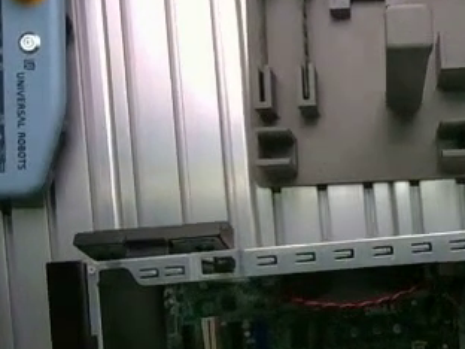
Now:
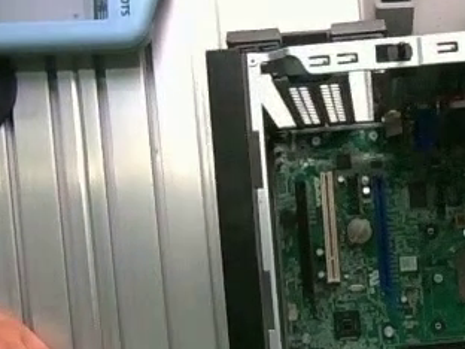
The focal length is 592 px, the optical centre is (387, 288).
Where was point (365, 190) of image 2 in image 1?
[247, 333]
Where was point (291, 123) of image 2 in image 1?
hidden
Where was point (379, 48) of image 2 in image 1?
[204, 261]
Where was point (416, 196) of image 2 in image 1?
[298, 336]
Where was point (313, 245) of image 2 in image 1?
out of view
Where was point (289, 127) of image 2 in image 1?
hidden
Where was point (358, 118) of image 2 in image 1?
hidden
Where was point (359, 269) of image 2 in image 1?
out of view
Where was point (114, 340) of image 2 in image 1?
out of view
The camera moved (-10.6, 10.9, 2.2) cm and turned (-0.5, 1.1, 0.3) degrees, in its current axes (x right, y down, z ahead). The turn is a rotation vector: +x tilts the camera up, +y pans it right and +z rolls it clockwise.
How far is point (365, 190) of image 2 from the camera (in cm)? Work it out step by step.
Match in image 1: (247, 333)
Lens distortion: small
With the camera's turn undone = (247, 333) rotated by (0.5, -1.1, -0.3) degrees = (235, 329)
Shift in y = 329 - 190 = 139 px
Pixels from centre = 329 - 288 = 41 px
Depth = (focal length × move down - pixels from centre × move ahead) / shift = (592 × 10.9 - 41 × 2.2) / 139 = (6452.8 - 90.2) / 139 = 6362.6 / 139 = 45.8 cm
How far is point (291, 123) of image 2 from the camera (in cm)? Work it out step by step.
Match in image 1: hidden, so can't triangulate
Depth ≈ 45.2 cm
